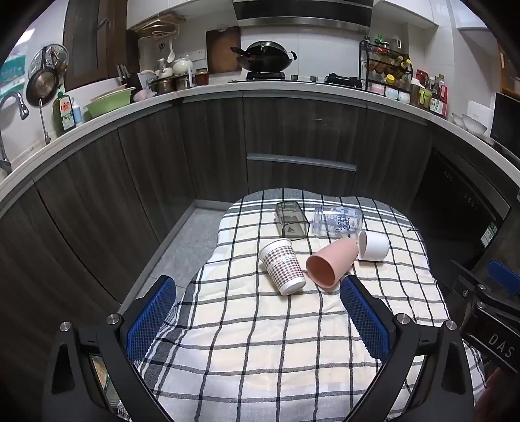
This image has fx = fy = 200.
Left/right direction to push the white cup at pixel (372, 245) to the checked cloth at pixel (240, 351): left.
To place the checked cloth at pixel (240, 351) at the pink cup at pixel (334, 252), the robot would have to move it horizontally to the right in the image.
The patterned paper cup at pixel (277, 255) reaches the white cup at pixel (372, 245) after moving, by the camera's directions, 0.208 metres right, 0.011 metres up and 0.012 metres forward.
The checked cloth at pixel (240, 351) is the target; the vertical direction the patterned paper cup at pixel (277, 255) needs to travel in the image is down.
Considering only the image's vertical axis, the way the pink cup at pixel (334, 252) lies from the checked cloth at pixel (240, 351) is up.
